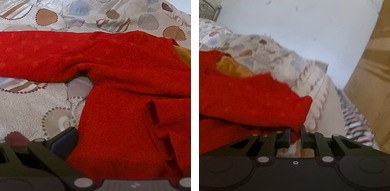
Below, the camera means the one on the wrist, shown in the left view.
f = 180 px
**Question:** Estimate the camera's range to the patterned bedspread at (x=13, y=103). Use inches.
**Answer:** 6.0 inches

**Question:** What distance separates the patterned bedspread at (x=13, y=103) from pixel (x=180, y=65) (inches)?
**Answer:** 8.6 inches

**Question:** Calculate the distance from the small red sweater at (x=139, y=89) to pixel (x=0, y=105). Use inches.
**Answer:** 5.5 inches

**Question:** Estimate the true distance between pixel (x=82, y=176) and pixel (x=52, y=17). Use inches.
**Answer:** 13.8 inches

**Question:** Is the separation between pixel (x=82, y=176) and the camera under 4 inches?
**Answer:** Yes

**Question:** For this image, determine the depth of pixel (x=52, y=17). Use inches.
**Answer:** 13.6 inches

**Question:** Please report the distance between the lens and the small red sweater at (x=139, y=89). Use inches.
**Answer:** 7.3 inches

